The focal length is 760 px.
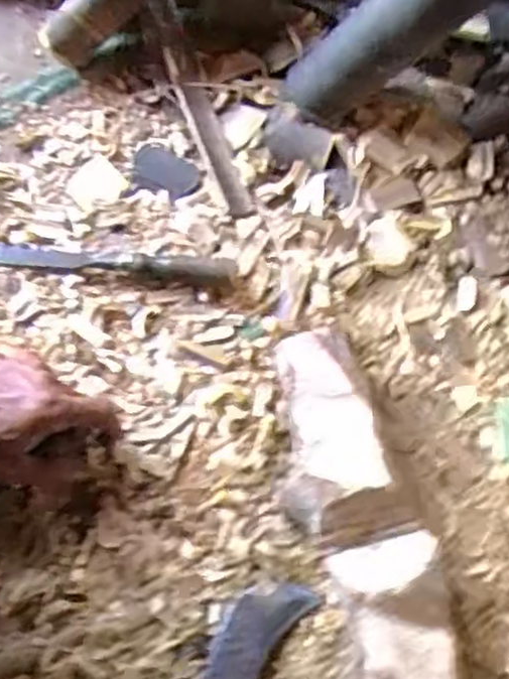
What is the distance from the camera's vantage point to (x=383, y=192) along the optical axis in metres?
0.723

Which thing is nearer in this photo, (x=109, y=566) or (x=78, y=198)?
(x=109, y=566)

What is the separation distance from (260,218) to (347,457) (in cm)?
24.4

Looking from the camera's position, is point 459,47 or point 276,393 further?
point 459,47

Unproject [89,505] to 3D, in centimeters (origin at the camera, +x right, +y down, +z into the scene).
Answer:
(-13.4, 13.2, 62.7)

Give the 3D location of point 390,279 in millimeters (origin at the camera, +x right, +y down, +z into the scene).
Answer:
(125, -57, 709)

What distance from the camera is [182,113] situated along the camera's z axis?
0.752 m

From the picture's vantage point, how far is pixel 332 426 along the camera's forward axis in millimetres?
609

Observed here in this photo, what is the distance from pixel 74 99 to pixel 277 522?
1.511 ft

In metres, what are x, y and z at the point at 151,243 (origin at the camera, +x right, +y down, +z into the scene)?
(-0.097, -0.091, 0.706)

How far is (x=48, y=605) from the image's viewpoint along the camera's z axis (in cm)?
60.3

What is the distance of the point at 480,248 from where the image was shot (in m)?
0.715

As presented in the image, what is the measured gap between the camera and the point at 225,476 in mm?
637

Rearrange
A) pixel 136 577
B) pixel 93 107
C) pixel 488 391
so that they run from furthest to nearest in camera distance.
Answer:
pixel 93 107 > pixel 488 391 > pixel 136 577

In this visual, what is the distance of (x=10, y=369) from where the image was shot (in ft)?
1.956

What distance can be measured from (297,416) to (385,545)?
11.5 centimetres

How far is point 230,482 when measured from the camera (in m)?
0.636

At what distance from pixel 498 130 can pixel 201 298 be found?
338 mm

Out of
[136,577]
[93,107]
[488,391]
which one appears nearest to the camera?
[136,577]

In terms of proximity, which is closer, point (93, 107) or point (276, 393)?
point (276, 393)

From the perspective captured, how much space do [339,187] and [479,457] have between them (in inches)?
10.74

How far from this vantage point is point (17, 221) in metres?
0.704
